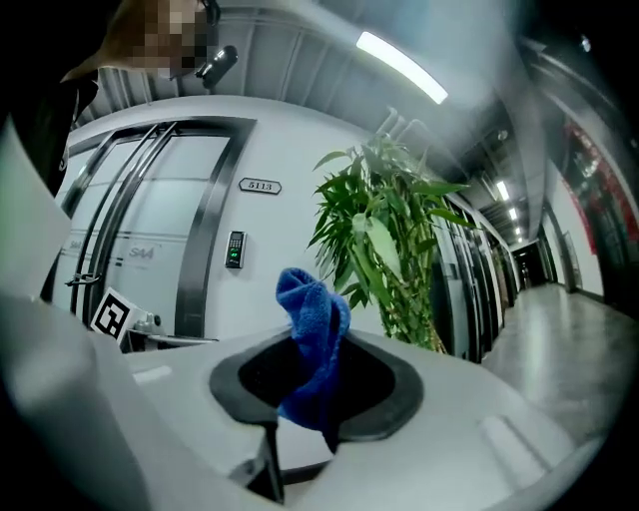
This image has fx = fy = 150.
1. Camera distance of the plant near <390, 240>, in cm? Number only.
29.0
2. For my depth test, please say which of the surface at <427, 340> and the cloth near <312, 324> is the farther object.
surface at <427, 340>
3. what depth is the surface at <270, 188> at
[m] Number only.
0.881
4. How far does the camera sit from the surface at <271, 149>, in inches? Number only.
39.2
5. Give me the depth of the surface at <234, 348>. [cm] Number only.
6.5
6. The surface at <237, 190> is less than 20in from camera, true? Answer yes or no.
No
